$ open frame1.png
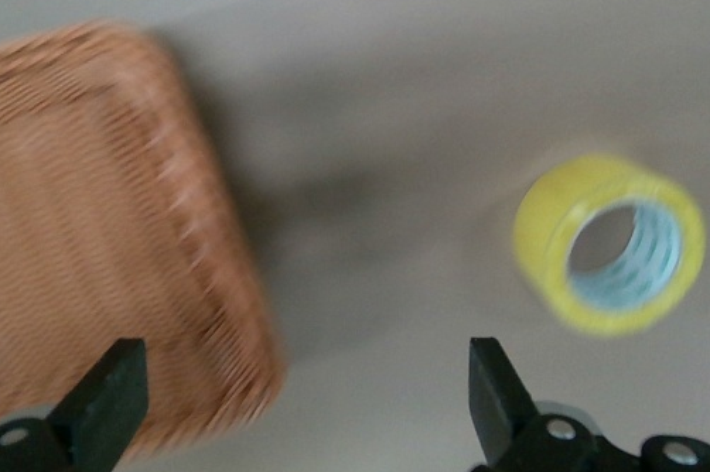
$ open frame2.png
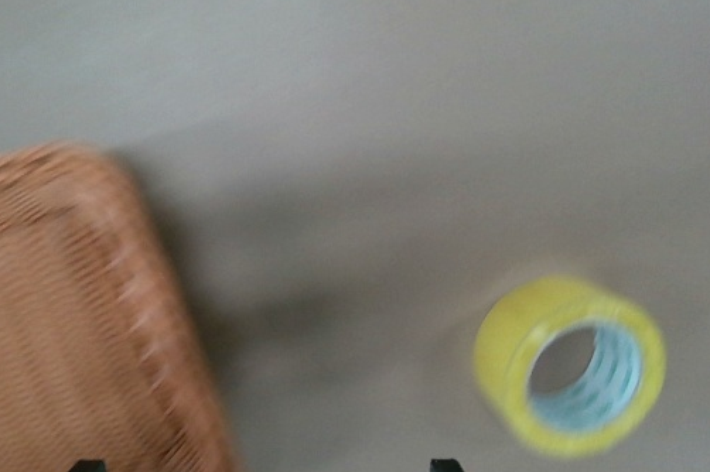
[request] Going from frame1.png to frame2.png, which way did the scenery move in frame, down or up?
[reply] Down.
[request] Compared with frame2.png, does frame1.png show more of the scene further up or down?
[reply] Down.
